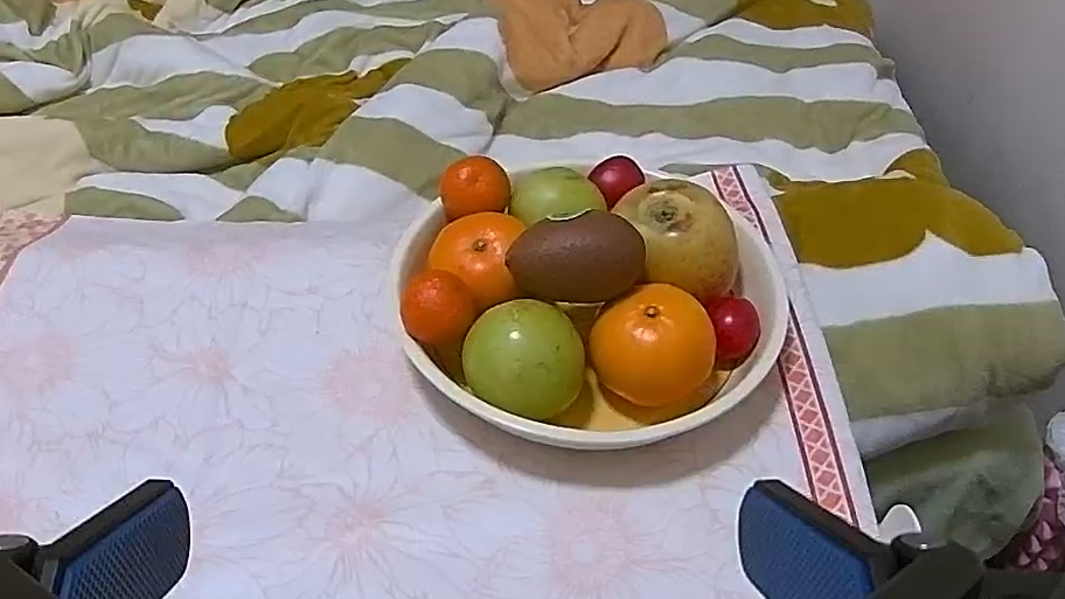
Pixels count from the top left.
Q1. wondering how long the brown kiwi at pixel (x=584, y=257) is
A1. 6.2 cm.

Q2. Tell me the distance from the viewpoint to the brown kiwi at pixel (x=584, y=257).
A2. 38.4 cm.

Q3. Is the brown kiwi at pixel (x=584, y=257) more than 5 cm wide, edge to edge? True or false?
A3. False.

